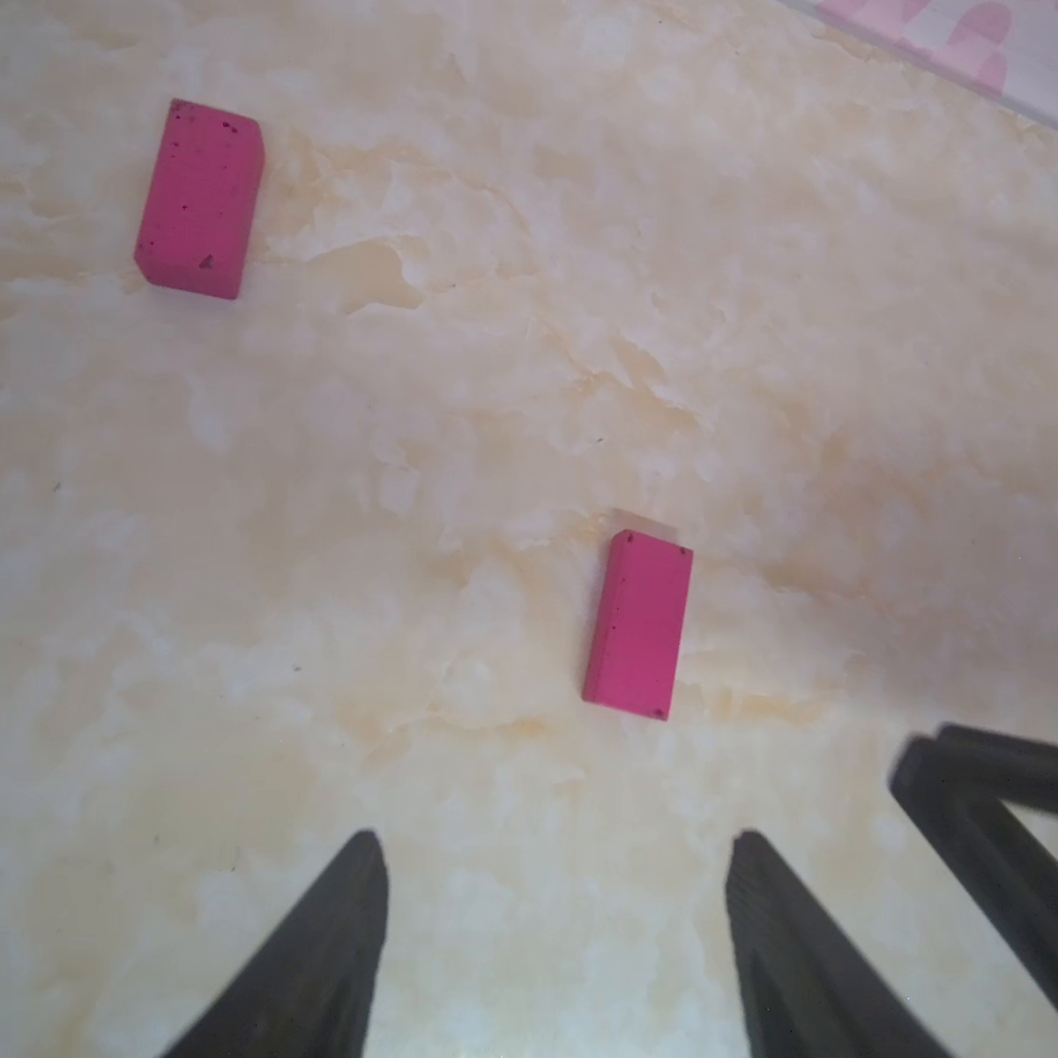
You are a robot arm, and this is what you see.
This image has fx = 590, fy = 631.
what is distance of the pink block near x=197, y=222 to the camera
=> 20.0 centimetres.
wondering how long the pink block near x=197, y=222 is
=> 6.4 centimetres.
